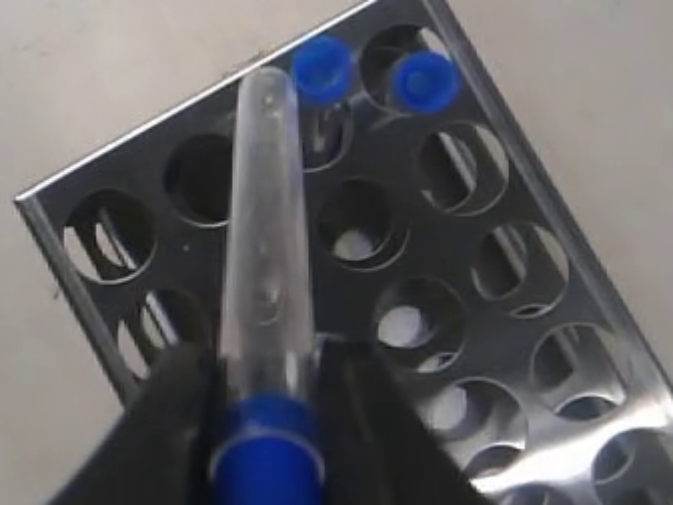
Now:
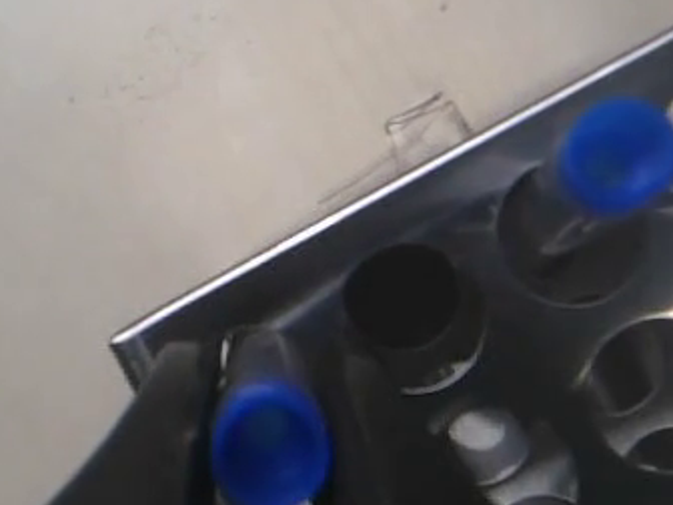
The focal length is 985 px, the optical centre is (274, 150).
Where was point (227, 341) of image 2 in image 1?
[91, 195]
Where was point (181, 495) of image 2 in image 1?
on the gripper
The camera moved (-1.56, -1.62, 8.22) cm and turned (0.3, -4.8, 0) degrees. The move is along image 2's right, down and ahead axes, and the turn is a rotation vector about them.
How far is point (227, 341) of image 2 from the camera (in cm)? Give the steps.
Match in image 1: (91, 195)
Lens distortion: small
With the camera's turn undone = (91, 195) rotated by (-0.3, 4.8, 0) degrees = (175, 200)
Parallax in y = 200 − 341 = -141 px
Pixels from centre = 200 − 150 = 50 px
Depth = (focal length × move down − pixels from centre × move ahead) / parallax = (985 × (-1.62) − 50 × 8.22) / (-141) = (-1595.7 − 411) / (-141) = -2006.7 / (-141) = 14.2 cm
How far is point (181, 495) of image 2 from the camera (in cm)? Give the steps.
Match in image 1: it moves with the camera, so can't triangulate
Estimated depth ≈ 8.2 cm
